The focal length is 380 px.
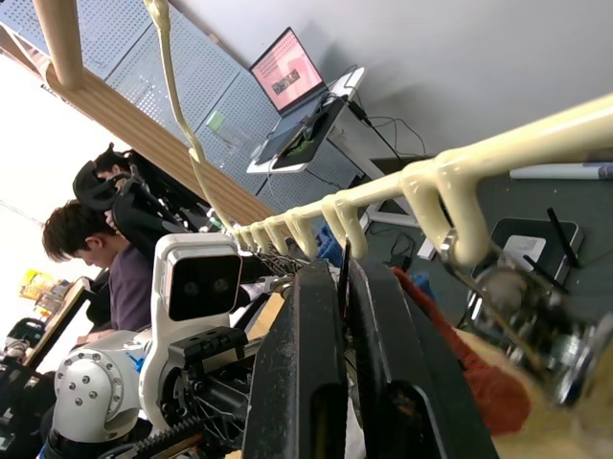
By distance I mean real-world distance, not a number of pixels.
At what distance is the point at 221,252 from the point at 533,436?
0.166 meters

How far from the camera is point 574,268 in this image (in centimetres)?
98.3

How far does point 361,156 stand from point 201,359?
45.08 inches

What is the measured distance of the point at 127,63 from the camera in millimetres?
1552

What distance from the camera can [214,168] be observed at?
542mm

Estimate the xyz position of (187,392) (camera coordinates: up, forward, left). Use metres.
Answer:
(-0.087, 0.194, 0.062)

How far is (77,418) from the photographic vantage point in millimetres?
258

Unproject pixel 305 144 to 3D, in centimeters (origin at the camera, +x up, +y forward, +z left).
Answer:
(26.5, 120.6, 0.4)

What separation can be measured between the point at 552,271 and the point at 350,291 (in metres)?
1.105

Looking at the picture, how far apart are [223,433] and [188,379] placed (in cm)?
3.3

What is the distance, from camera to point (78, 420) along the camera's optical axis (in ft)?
0.848

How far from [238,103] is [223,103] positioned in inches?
2.63

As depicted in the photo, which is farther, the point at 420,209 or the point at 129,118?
the point at 129,118

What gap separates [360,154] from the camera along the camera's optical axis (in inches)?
49.84

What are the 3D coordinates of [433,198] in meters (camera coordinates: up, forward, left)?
(0.006, 0.084, -0.029)

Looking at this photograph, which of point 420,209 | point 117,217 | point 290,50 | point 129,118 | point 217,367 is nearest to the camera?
point 420,209

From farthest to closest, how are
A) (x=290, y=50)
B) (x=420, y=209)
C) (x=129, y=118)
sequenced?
(x=290, y=50) → (x=129, y=118) → (x=420, y=209)

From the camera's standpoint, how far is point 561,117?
62 mm

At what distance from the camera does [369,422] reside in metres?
0.061

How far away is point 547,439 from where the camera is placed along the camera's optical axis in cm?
12.3

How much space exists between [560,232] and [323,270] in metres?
1.035

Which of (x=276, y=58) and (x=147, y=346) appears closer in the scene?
(x=147, y=346)

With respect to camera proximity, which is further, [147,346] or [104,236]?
[104,236]
